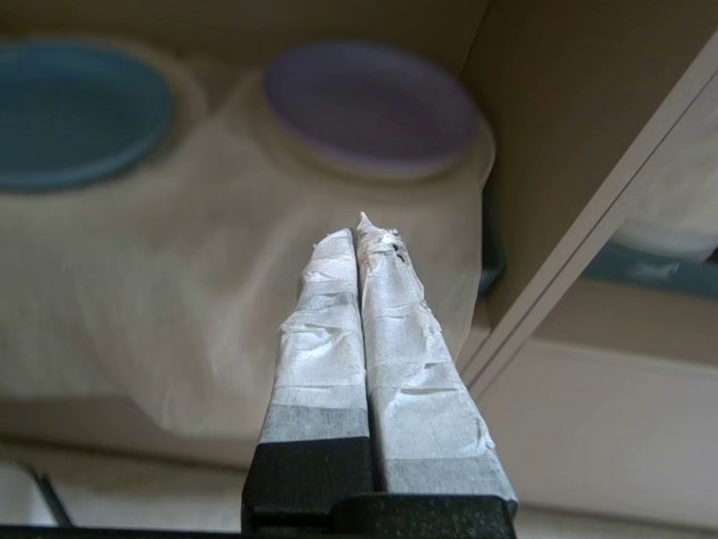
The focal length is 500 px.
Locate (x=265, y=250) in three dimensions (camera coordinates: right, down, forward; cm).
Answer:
(-7.4, -1.5, 38.9)

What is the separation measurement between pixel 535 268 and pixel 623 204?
0.081m

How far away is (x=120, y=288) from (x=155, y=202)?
0.076 m

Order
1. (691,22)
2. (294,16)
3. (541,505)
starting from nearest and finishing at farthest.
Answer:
1. (691,22)
2. (294,16)
3. (541,505)

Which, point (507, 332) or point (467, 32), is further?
point (467, 32)

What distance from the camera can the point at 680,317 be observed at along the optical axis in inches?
21.93

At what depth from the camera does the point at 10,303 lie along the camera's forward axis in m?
0.398

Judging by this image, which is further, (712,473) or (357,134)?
(712,473)

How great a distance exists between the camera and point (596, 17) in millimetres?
392

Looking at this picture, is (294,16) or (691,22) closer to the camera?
(691,22)

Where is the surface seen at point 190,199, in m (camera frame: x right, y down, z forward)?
(-0.131, -0.054, 0.377)

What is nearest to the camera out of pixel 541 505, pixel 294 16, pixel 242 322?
pixel 242 322

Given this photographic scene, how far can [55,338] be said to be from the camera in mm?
425

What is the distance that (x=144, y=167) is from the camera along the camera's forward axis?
1.213 ft

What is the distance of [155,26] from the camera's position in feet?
1.847

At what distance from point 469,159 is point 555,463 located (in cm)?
42.1

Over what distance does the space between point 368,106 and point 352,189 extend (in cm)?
12.3

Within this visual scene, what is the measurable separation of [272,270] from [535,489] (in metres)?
0.542

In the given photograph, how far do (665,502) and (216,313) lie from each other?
2.325 feet

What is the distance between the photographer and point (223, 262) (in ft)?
1.248

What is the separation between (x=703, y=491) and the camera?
71.1cm

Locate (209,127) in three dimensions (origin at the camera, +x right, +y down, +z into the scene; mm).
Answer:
(-126, -119, 410)

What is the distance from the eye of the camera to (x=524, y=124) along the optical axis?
474 millimetres
